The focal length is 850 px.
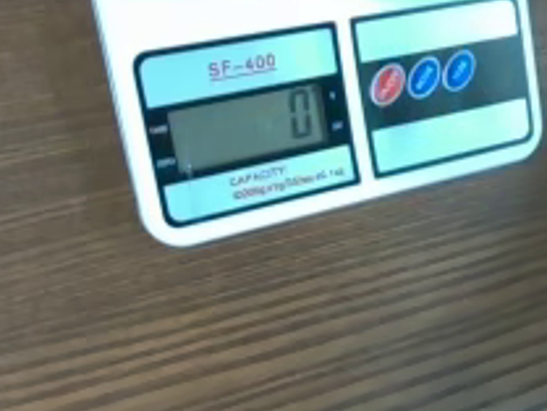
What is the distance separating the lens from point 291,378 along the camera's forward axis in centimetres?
30.2

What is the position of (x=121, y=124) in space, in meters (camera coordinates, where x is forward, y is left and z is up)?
(0.267, 0.045, 0.025)

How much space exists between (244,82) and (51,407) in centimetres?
12.0

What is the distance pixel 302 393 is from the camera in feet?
0.995

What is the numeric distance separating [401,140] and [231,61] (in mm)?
66

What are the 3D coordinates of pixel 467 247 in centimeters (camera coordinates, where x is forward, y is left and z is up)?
(32.2, -7.5, -1.6)

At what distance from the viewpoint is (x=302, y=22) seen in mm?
279

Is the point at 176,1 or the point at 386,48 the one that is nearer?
the point at 176,1

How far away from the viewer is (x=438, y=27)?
0.965 feet

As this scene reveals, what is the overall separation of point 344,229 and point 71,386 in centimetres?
10.5

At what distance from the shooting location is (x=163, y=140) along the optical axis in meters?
0.270

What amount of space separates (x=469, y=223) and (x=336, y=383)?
0.079 m

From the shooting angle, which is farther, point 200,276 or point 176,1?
point 200,276

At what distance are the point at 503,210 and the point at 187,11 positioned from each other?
0.475 feet

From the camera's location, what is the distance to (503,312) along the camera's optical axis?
12.86 inches

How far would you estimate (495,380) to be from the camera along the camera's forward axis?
1.068ft

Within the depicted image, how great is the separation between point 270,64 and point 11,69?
0.264 feet

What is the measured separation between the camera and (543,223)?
33.2 centimetres

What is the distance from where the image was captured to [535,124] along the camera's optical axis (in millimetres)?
312

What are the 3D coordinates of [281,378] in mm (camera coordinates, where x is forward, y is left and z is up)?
(301, -4, -60)
